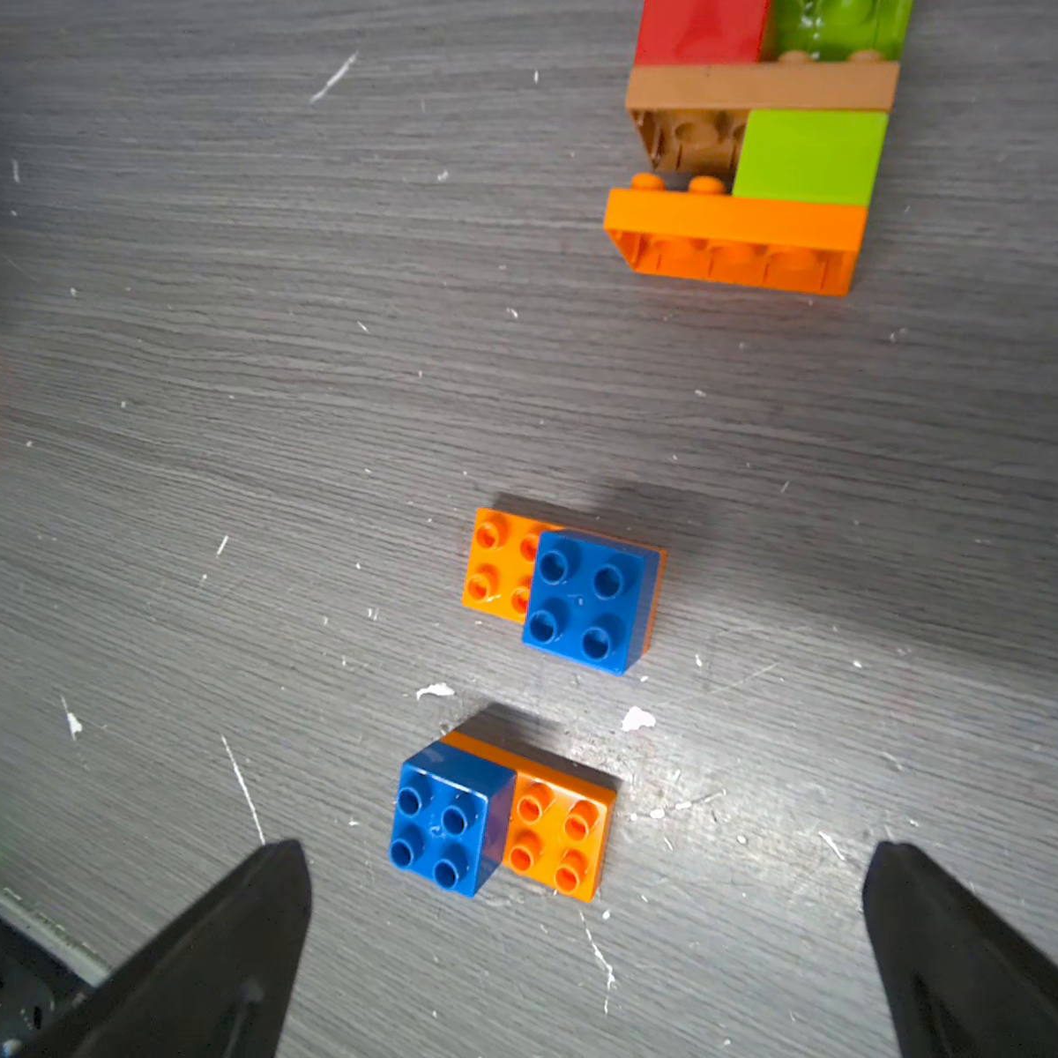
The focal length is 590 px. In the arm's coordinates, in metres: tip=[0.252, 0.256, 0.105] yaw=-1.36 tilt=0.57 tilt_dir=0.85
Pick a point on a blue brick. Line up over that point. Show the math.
Blue brick: at (456, 791)
Where the gripper would land: (715, 705)
Offset right in the picture ≈ -0.074 m
Offset up in the picture ≈ -0.025 m
Picture right, in the arm's axes = (cos(yaw), sin(yaw)) = (cos(-1.36), sin(-1.36)) = (0.209, -0.978)
Picture up, in the arm's axes = (-sin(yaw), cos(yaw)) = (0.978, 0.209)
Move = offset right * picture right + offset up * picture up = -0.074 * (0.209, -0.978) + (-0.025) * (0.978, 0.209) = (-0.040, 0.067) m
Goal = tip + move = (0.252, 0.256) + (-0.040, 0.067) = (0.212, 0.323) m
Length of the move = sqrt((-0.040)^2 + 0.067^2) = 0.078 m
Lined up before the move (within 0.02 m)? 0.078 >= 0.02, so no
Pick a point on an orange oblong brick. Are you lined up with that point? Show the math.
Orange oblong brick: at (696, 233)
Where the gripper would land: (715, 705)
Offset right in the picture ≈ 0.001 m
Offset up in the picture ≈ 0.119 m
Picture right, in the arm's axes = (cos(yaw), sin(yaw)) = (cos(-1.36), sin(-1.36)) = (0.209, -0.978)
Picture up, in the arm's axes = (-sin(yaw), cos(yaw)) = (0.978, 0.209)
Move = offset right * picture right + offset up * picture up = 0.001 * (0.209, -0.978) + 0.119 * (0.978, 0.209) = (0.117, 0.024) m
Goal = tip + move = (0.252, 0.256) + (0.117, 0.024) = (0.369, 0.280) m
Length of the move = sqrt(0.117^2 + 0.024^2) = 0.119 m
Lined up (within 0.02 m)? 0.119 >= 0.02, so no
